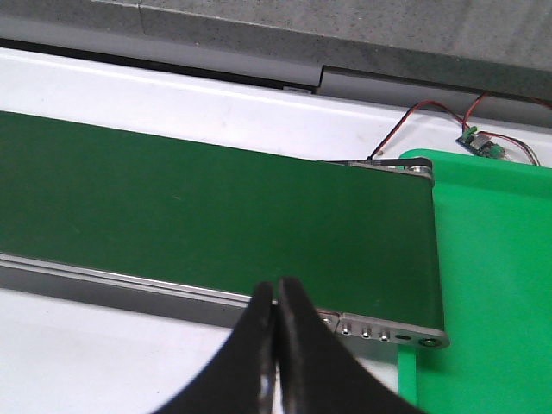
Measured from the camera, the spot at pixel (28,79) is 0.55 meters away.
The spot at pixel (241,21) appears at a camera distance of 0.50 meters.
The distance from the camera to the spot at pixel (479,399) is 0.34 meters.
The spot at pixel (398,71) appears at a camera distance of 0.51 meters.
